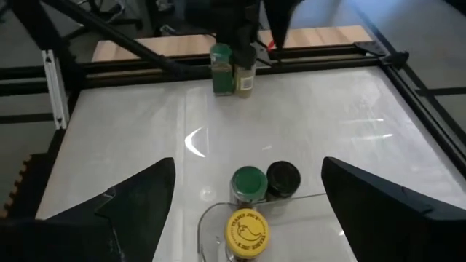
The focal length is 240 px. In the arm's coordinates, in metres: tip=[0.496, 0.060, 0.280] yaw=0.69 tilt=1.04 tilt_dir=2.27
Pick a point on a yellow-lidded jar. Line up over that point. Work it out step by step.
Yellow-lidded jar: at (246, 232)
Where the gripper would land: (245, 254)
Offset right in the picture: about 0.002 m
Offset up in the picture: about 0.021 m
Picture right, in the arm's axes = (cos(yaw), sin(yaw)) = (cos(0.69), sin(0.69)) = (0.771, 0.637)
Picture up, in the arm's axes = (-sin(yaw), cos(yaw)) = (-0.637, 0.771)
Move = offset right * picture right + offset up * picture up = 0.002 * (0.771, 0.637) + 0.021 * (-0.637, 0.771) = (-0.012, 0.017) m
Target = tip + move = (0.496, 0.060) + (-0.012, 0.017) = (0.484, 0.077) m
Length of the move = sqrt((-0.012)^2 + 0.017^2) = 0.021 m
Lined up already (within 0.02 m)? 0.021 >= 0.02, so no
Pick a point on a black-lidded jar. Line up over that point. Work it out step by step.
Black-lidded jar: at (283, 177)
Where the gripper would land: (245, 254)
Offset right in the picture: about 0.051 m
Offset up in the picture: about 0.090 m
Picture right, in the arm's axes = (cos(yaw), sin(yaw)) = (cos(0.69), sin(0.69)) = (0.771, 0.637)
Picture up, in the arm's axes = (-sin(yaw), cos(yaw)) = (-0.637, 0.771)
Move = offset right * picture right + offset up * picture up = 0.051 * (0.771, 0.637) + 0.090 * (-0.637, 0.771) = (-0.018, 0.102) m
Target = tip + move = (0.496, 0.060) + (-0.018, 0.102) = (0.478, 0.162) m
Length of the move = sqrt((-0.018)^2 + 0.102^2) = 0.104 m
Lined up already (within 0.02 m)? 0.104 >= 0.02, so no
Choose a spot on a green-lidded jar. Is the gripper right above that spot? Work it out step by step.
Green-lidded jar: at (248, 184)
Where the gripper would land: (245, 254)
Offset right in the picture: about 0.007 m
Offset up in the picture: about 0.079 m
Picture right, in the arm's axes = (cos(yaw), sin(yaw)) = (cos(0.69), sin(0.69)) = (0.771, 0.637)
Picture up, in the arm's axes = (-sin(yaw), cos(yaw)) = (-0.637, 0.771)
Move = offset right * picture right + offset up * picture up = 0.007 * (0.771, 0.637) + 0.079 * (-0.637, 0.771) = (-0.045, 0.065) m
Target = tip + move = (0.496, 0.060) + (-0.045, 0.065) = (0.451, 0.125) m
Length of the move = sqrt((-0.045)^2 + 0.065^2) = 0.079 m
Lined up (within 0.02 m)? 0.079 >= 0.02, so no
